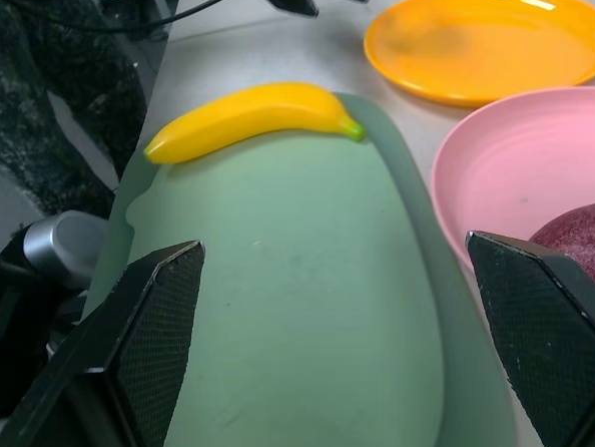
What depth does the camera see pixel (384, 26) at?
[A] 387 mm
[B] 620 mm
A
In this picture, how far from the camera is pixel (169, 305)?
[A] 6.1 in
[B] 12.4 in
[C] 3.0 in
C
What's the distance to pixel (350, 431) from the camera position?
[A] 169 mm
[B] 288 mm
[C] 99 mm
A
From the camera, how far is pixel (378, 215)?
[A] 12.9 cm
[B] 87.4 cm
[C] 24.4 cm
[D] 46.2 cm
C
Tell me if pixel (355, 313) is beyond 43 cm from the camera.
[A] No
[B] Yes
A
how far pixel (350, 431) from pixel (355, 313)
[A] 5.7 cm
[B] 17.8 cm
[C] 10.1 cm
A
